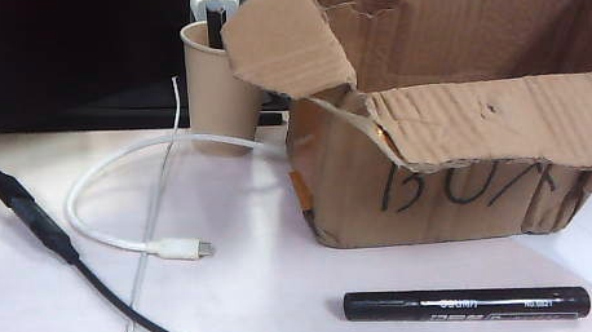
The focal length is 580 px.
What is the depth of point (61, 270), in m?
0.346
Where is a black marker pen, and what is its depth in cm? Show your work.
Location: (467, 304)
Opposite edges: (343, 305), (589, 303)
Span in the image = √((589 - 343)² + (305 - 303)²) = 246 px
Physical span ≈ 14.0 cm
Depth = focal length · physical span / span in the image = 580 · 14.0 / 246 = 33.0 cm
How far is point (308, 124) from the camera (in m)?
0.381
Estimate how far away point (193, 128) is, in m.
0.480
